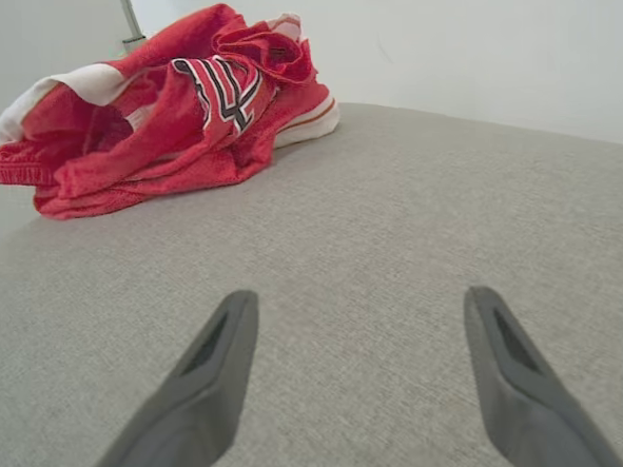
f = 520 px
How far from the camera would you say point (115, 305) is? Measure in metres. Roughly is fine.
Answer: 0.32 metres
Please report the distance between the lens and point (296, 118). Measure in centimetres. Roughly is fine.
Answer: 46 centimetres
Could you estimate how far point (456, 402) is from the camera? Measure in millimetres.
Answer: 188 millimetres
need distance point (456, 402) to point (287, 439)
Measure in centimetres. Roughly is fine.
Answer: 7 centimetres
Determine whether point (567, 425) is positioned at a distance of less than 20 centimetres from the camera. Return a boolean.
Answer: true
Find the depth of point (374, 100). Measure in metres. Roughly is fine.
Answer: 0.81 metres
